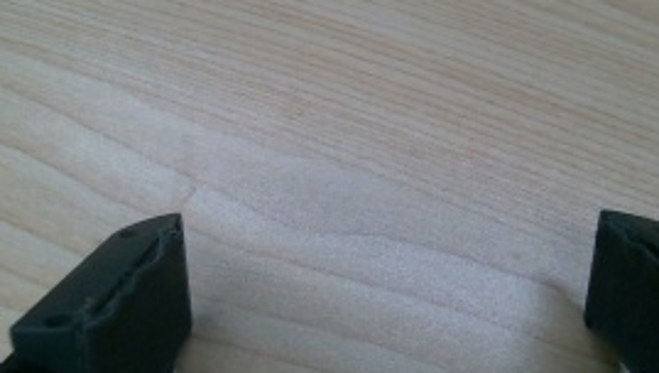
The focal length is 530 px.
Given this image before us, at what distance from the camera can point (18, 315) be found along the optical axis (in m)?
0.105

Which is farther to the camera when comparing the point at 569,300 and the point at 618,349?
the point at 569,300

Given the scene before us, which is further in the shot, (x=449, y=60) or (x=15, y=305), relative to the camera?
(x=449, y=60)

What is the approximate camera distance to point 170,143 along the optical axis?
0.412ft

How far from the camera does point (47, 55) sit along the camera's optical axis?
0.140 metres

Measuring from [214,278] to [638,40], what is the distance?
12.5 centimetres

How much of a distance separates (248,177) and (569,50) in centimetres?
9.0

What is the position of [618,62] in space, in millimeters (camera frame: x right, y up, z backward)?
(75, 32, -137)

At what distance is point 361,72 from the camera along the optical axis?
0.446 ft

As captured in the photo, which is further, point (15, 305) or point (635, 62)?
point (635, 62)

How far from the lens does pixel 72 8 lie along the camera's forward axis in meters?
0.149

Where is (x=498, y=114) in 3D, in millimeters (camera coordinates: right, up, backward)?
(41, 17, -129)

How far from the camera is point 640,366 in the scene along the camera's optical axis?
0.074 metres

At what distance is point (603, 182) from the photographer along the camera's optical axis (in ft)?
0.388

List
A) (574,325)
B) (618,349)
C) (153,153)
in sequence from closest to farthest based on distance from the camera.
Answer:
1. (618,349)
2. (574,325)
3. (153,153)

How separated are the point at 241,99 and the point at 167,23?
0.034m

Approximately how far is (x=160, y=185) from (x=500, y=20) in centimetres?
9.9

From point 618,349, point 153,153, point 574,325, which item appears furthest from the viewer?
point 153,153

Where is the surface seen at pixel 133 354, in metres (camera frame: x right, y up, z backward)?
(-0.025, -0.022, -0.069)

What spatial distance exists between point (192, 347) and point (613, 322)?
74 millimetres

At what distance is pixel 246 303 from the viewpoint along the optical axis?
106 mm

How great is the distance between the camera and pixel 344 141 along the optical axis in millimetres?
125
